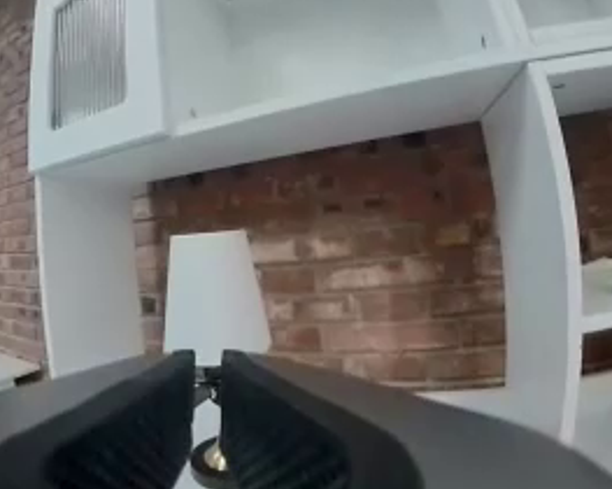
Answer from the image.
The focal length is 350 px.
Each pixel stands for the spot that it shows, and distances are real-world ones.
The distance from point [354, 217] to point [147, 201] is 48 cm.
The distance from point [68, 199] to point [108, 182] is 12 cm.
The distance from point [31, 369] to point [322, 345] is 94 cm.
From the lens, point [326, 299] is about 70 cm away.
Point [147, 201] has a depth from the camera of 78 cm.
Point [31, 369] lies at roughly 90 cm from the camera.
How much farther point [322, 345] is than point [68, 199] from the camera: 18 cm.
